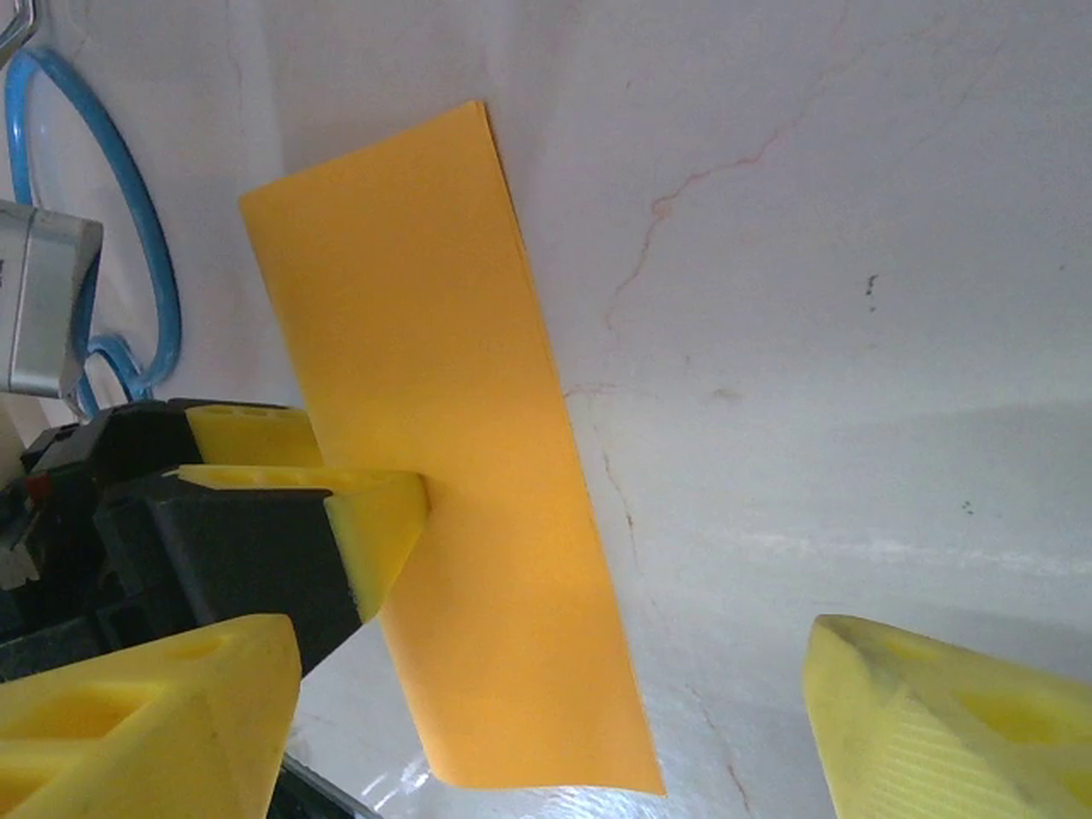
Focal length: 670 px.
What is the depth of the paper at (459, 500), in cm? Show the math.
Physical span ~ 21.1 cm
Edges: (361, 152), (540, 787)
Span in the image = sqrt((540 - 361)**2 + (787 - 152)**2) = 660 px
Distance = focal length * physical span / span in the image = 670 * 21.1 / 660 = 21.4 cm
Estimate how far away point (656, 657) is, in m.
0.177
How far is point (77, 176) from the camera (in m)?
0.346
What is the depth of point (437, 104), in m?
0.163
